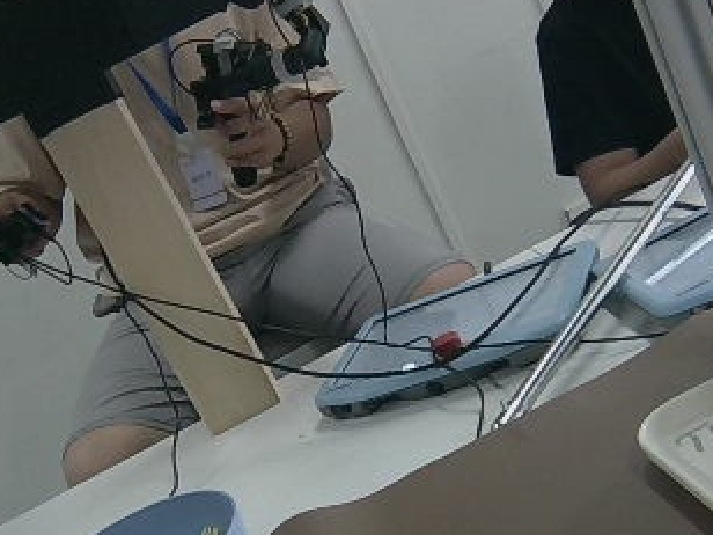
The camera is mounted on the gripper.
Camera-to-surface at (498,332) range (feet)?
I'd estimate 3.5 feet.
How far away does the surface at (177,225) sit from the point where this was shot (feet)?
The surface at (177,225) sits about 4.0 feet away.
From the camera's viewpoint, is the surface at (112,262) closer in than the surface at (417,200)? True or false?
True
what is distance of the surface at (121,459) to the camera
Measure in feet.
It's about 4.5 feet away.
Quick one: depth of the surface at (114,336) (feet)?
It's about 5.2 feet away.
